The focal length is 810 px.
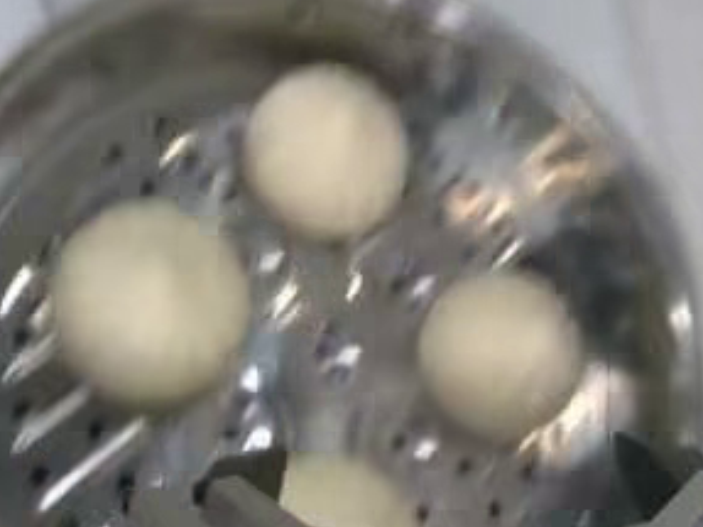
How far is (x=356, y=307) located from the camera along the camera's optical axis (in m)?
0.362

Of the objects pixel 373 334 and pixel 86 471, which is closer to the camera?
pixel 86 471

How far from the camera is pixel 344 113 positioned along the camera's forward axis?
13.72 inches

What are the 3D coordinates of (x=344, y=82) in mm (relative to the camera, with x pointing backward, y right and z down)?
(-358, -2, -80)

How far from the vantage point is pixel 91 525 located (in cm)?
30.1

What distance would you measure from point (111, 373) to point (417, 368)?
129mm

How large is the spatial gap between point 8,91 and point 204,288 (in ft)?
0.309

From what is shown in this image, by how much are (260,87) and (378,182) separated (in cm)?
7.7

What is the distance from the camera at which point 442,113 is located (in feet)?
1.259

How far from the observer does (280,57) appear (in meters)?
0.377

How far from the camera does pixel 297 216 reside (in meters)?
0.358

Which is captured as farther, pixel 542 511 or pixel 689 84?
pixel 689 84

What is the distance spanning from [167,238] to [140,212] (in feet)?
0.057

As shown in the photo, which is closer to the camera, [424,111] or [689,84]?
[424,111]

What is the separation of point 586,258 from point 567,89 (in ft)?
0.255

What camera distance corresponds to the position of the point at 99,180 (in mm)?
354

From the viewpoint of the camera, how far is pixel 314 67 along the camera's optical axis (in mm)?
375

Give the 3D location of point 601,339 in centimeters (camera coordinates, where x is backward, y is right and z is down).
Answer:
(-36.0, 11.4, 3.5)

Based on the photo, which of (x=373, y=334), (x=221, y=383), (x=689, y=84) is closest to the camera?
(x=221, y=383)

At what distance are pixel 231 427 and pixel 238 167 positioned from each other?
11.8cm

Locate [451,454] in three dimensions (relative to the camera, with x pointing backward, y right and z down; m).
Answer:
(-0.350, 0.045, 0.084)

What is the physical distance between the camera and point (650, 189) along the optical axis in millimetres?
343

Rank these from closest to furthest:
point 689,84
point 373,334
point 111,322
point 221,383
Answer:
point 111,322
point 221,383
point 373,334
point 689,84
